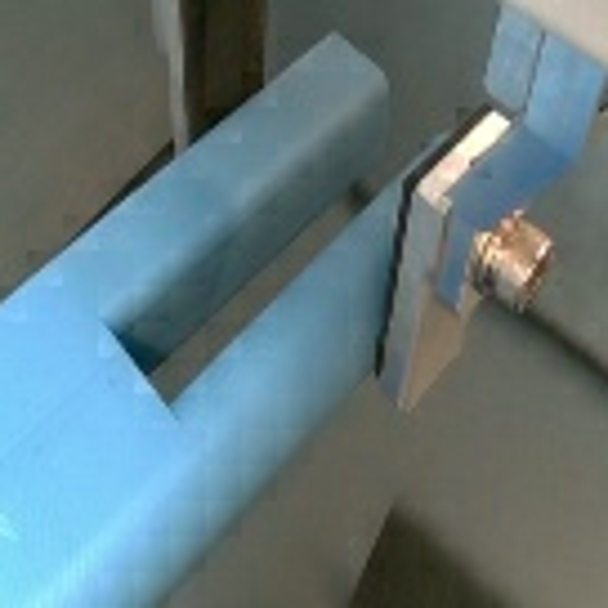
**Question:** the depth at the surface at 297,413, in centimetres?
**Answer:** approx. 13.1 centimeters

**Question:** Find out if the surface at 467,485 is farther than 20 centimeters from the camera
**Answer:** yes

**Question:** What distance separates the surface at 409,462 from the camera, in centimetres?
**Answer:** approx. 32.0 centimeters

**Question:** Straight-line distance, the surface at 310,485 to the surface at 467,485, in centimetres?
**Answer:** approx. 7.0 centimeters

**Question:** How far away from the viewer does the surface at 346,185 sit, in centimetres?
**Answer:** approx. 17.1 centimeters

